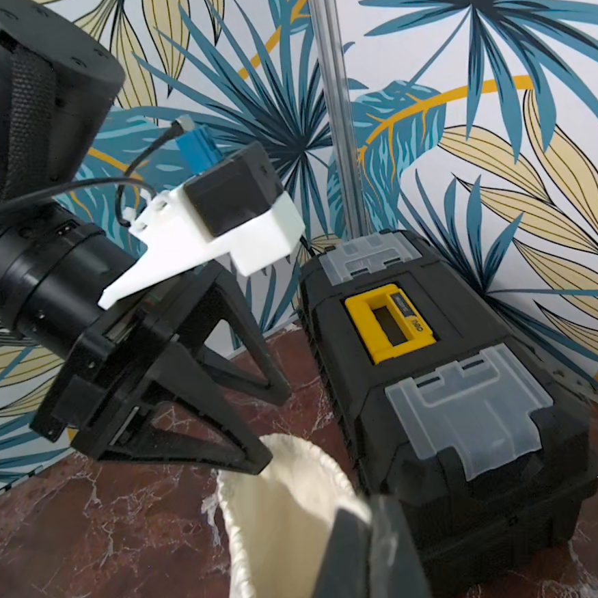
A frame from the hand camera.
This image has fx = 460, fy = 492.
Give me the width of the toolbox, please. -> 0.201 m
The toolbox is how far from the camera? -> 0.390 m
